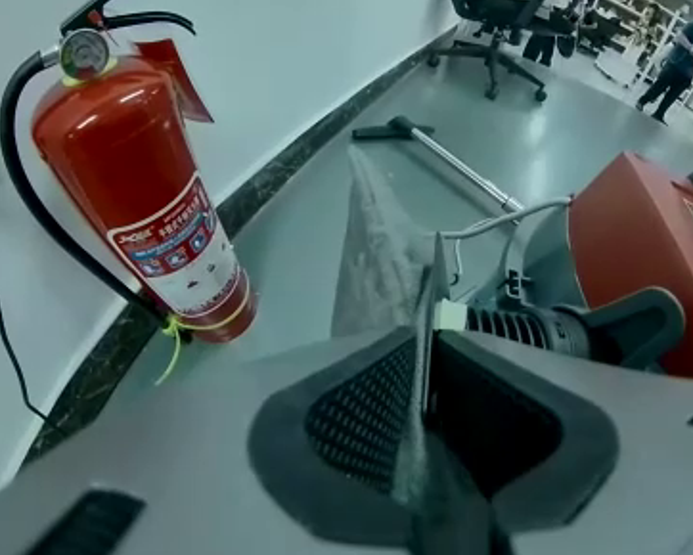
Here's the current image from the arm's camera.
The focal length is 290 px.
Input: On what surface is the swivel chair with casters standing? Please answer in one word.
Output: Floor
Input: Of the vacuum at column 674, row 266 and the surface at column 529, row 154, which one is farther from the camera? Return JSON.
Output: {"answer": "surface at column 529, row 154"}
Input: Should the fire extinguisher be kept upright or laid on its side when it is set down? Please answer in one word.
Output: Upright
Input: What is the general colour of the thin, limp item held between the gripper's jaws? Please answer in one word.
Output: Grey
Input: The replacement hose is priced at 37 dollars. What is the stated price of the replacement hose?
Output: 37 dollars
